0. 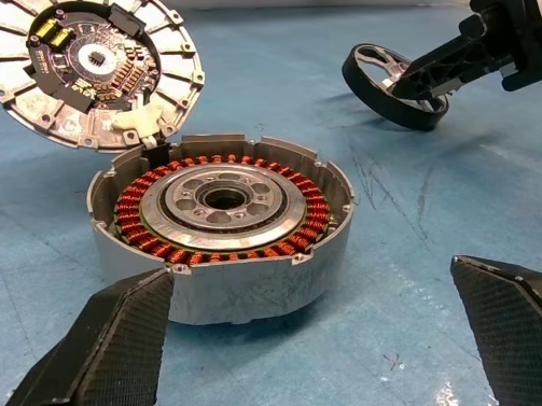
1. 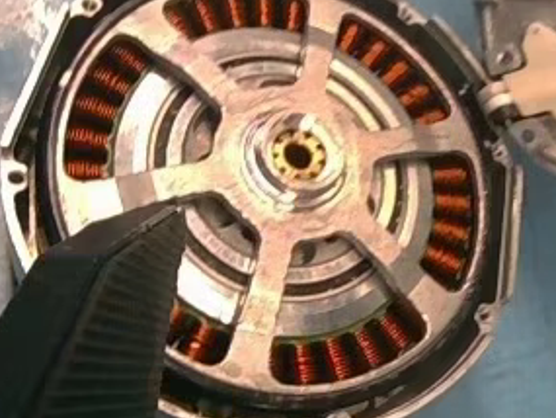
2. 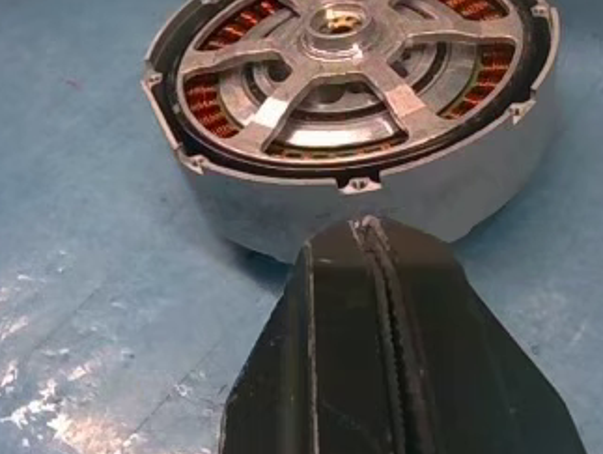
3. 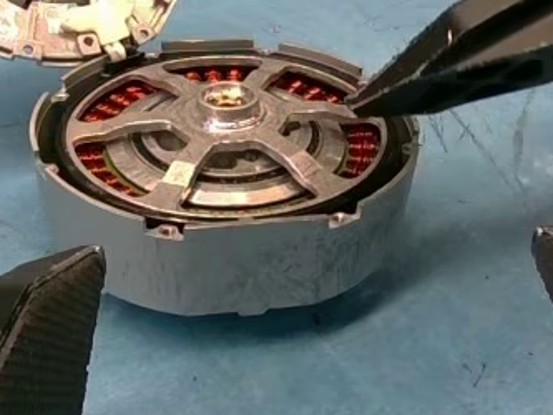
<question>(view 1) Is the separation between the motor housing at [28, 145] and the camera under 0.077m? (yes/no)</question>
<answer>No</answer>
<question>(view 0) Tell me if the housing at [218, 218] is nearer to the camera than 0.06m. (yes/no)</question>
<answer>No</answer>
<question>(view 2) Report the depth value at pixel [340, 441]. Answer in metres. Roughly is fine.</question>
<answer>The z-distance from the camera to pixel [340, 441] is 0.06m.</answer>
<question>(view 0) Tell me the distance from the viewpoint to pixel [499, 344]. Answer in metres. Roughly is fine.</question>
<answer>The distance between the lens and pixel [499, 344] is 0.08m.</answer>
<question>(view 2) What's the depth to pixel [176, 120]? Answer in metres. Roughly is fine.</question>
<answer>The distance from the camera to pixel [176, 120] is 0.16m.</answer>
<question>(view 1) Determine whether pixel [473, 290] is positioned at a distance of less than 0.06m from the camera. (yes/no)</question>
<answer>No</answer>
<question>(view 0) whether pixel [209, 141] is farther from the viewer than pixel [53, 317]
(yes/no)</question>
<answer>Yes</answer>
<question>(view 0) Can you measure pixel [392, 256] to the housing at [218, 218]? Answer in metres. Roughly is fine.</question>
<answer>The Euclidean distance from pixel [392, 256] to the housing at [218, 218] measures 0.08m.</answer>
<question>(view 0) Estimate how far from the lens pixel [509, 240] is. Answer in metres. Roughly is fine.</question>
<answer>The camera depth at pixel [509, 240] is 0.19m.</answer>
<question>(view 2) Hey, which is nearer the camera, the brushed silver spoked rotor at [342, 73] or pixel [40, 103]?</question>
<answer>The brushed silver spoked rotor at [342, 73] and pixel [40, 103] differ in depth, and the closer of them is the brushed silver spoked rotor at [342, 73].</answer>
